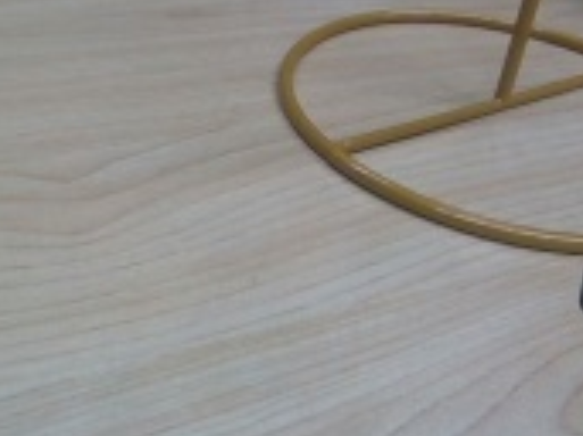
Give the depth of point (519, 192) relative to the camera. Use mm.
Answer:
About 248 mm from the camera.
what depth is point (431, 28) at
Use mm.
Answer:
About 342 mm.
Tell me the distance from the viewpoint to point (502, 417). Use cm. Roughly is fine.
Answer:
Looks like 18 cm.
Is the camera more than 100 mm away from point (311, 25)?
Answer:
yes
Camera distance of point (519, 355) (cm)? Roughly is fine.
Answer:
Close to 19 cm.
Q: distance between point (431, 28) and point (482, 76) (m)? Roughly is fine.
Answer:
Around 0.04 m, point to point.
